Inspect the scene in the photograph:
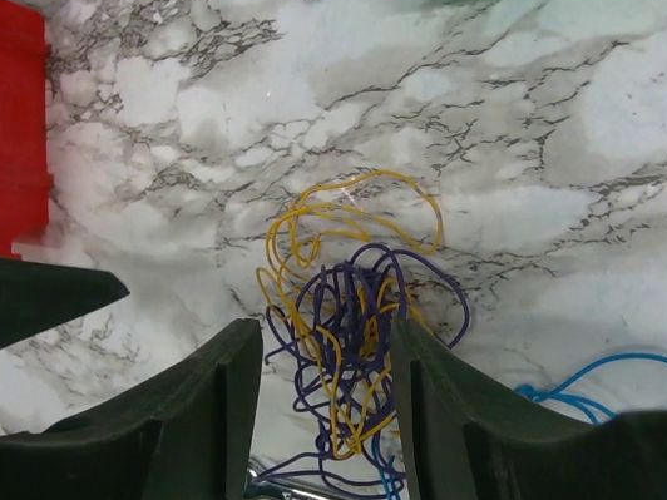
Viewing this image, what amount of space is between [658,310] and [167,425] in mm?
169

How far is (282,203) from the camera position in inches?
9.78

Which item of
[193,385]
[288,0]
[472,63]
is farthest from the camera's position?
[288,0]

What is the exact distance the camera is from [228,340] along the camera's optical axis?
0.121 m

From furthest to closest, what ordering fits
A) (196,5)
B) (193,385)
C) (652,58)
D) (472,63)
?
(196,5) > (472,63) > (652,58) > (193,385)

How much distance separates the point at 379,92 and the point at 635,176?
10.8 cm

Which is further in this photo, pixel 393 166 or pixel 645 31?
pixel 393 166

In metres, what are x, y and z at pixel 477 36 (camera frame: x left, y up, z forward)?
(-0.057, 0.085, 0.196)

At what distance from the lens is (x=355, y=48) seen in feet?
0.735

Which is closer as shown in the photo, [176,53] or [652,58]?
[652,58]

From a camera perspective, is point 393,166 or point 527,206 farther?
point 393,166

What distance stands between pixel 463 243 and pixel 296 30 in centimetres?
13.1

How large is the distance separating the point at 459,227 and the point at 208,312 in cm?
15.0

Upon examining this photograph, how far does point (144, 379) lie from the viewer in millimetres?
309

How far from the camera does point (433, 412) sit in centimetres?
8.3

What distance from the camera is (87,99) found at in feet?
1.064

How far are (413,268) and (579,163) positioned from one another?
77 millimetres

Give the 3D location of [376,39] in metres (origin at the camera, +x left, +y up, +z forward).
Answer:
(-0.019, 0.093, 0.218)

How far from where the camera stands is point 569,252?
0.182m

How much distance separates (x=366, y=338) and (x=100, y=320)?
202 mm

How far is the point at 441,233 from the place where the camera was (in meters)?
0.207

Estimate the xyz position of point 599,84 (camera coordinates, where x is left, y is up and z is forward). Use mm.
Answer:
(-96, 59, 175)

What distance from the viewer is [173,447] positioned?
73 millimetres
